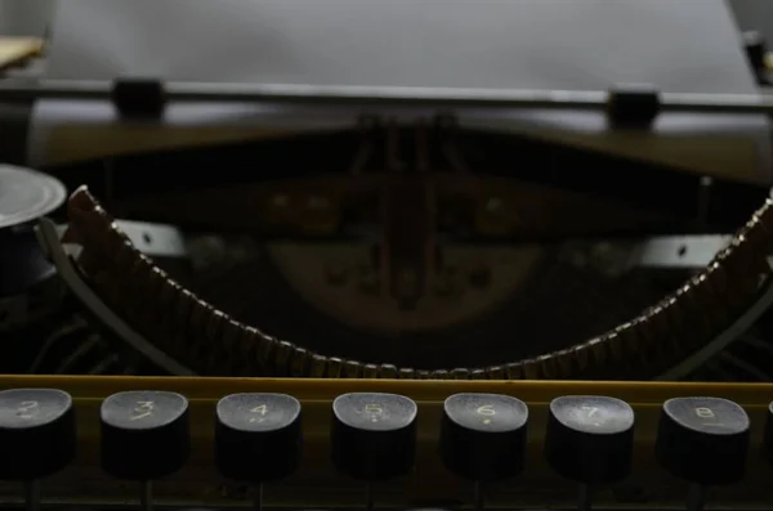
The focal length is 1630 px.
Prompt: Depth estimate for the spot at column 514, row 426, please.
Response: 27.5 centimetres

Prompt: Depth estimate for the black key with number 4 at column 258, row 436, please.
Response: 27.0 centimetres

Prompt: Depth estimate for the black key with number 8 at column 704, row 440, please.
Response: 27.3 centimetres

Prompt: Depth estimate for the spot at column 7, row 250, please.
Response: 33.4 centimetres

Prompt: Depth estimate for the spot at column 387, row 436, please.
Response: 27.2 centimetres

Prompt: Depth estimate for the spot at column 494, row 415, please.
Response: 27.9 centimetres

